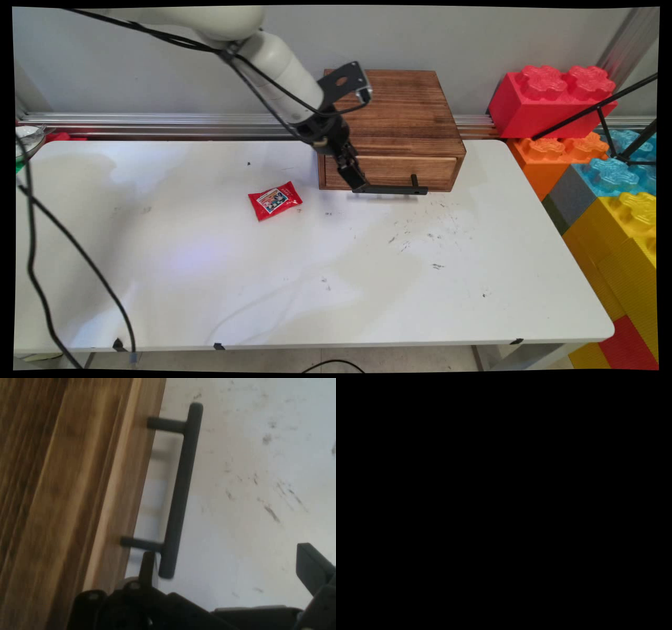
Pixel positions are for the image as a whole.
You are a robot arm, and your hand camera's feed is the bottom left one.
hey which is further back, the handle @ (178, 491) or the spot at pixel (295, 519)
spot at pixel (295, 519)
Could you estimate how far the spot at pixel (206, 506) is from the camera? (Unit: cm) Leave out the unit.
37.3
The spot at pixel (78, 583) or the spot at pixel (45, 395), farther from camera?
spot at pixel (45, 395)
Please tell me whether the spot at pixel (104, 474) or the spot at pixel (294, 515) is farther from the camera.
spot at pixel (294, 515)
Is the gap between the camera and the spot at pixel (26, 503) smaller than 20 centimetres? Reply YES or NO.
NO.
Judging from the image, how far is the spot at pixel (294, 515) from the handle @ (178, 491)? (Unit: cm) Leave out the unit.
14.7
Find the distance between the spot at pixel (78, 583) and the spot at pixel (26, 503). (Unit: cm) Leave out the unit.
7.4
What is the distance between the spot at pixel (295, 519) and the spot at pixel (45, 395), measured point to point? (Unit: cm) Leave out the unit.
28.4
